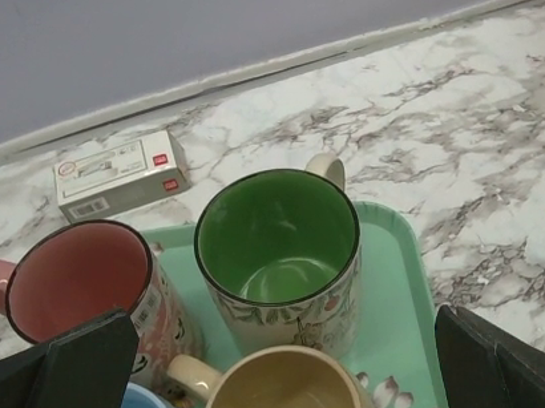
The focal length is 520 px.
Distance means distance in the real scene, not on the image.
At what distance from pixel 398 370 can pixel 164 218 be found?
0.250 metres

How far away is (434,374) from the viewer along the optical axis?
0.351 meters

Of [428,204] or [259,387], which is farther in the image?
[428,204]

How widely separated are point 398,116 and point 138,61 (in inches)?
10.94

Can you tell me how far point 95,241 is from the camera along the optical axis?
33.5 cm

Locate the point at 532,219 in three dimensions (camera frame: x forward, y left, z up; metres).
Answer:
(0.426, -0.220, -0.013)

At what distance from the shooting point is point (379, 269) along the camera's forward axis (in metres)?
0.414

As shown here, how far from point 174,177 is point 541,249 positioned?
32.3cm

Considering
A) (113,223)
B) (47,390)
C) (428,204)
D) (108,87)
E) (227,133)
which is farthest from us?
(108,87)

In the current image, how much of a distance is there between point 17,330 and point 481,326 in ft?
0.843

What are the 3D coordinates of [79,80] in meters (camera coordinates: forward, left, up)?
(0.573, 0.201, 0.128)

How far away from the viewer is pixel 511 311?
14.85 inches

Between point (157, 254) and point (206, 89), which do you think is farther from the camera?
point (206, 89)

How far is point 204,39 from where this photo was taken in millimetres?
578

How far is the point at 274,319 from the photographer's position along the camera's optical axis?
294 millimetres

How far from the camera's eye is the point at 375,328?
0.382 meters

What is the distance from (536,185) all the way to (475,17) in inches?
10.13

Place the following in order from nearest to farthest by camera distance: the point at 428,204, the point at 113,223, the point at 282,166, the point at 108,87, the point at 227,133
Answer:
the point at 113,223, the point at 428,204, the point at 282,166, the point at 227,133, the point at 108,87

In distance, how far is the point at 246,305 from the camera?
288mm

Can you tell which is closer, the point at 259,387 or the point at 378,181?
the point at 259,387

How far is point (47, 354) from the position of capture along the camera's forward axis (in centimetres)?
10.5

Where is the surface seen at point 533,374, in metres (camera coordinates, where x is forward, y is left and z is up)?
(0.087, -0.046, -0.030)

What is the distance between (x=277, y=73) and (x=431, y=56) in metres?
0.172
